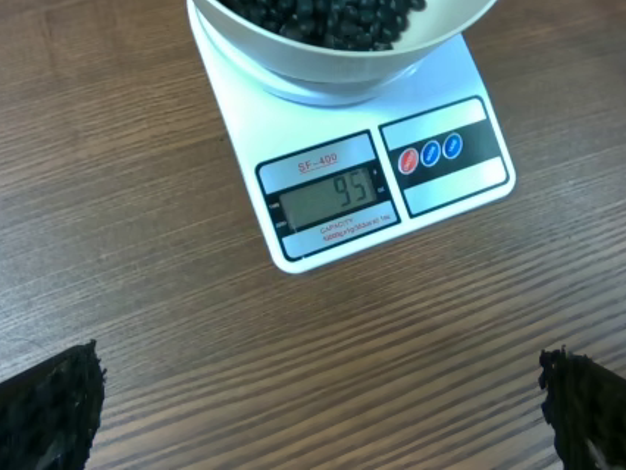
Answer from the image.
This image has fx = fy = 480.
Operator: I'm aiming for the scale located at (x=451, y=182): left or right from here?
A) left
B) right
Robot: B) right
Operator: Determine the axial distance between the fingertips and the display located at (x=331, y=194).
A) 10.1 cm
B) 16.8 cm
C) 28.1 cm
D) 6.0 cm
Robot: B) 16.8 cm
Operator: how far till the fingertips are even with the scale located at (x=451, y=182)
A) 48.3 cm
B) 18.3 cm
C) 29.7 cm
Robot: B) 18.3 cm
Operator: Would the tool's pointing direction hit within 2 cm of the display located at (x=331, y=194)?
A) No
B) Yes
Robot: A) No
